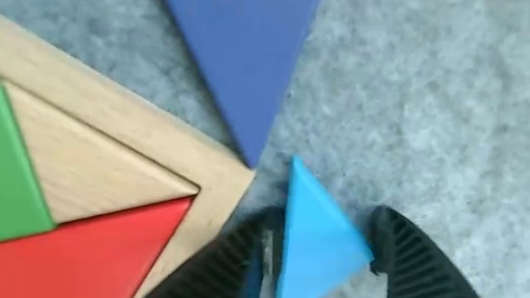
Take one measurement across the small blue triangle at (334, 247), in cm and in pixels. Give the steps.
True span ≈ 2.3 cm
Opposite edges: (284, 242), (371, 252)
Apparent span = √((371 - 284)² + (252 - 242)²) = 88 px
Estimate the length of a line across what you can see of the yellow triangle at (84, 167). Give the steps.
True span ≈ 2.4 cm
Opposite edges: (55, 221), (103, 134)
Apparent span = √((103 - 55)² + (221 - 134)²) = 99 px
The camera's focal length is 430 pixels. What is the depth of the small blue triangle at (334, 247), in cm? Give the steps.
Depth = focal length × true span / apparent span = 430 × 2.3 / 88 = 11.2 cm
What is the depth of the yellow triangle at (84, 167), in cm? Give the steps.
Depth = focal length × true span / apparent span = 430 × 2.4 / 99 = 10.4 cm
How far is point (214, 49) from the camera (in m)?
0.10
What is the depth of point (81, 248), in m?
0.10
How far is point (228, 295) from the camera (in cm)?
8.8
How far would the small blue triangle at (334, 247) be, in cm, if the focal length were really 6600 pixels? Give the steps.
Depth = focal length × true span / apparent span = 6600 × 2.3 / 88 = 172.5 cm
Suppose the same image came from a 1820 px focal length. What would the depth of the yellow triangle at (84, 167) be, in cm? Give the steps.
Depth = focal length × true span / apparent span = 1820 × 2.4 / 99 = 44.1 cm
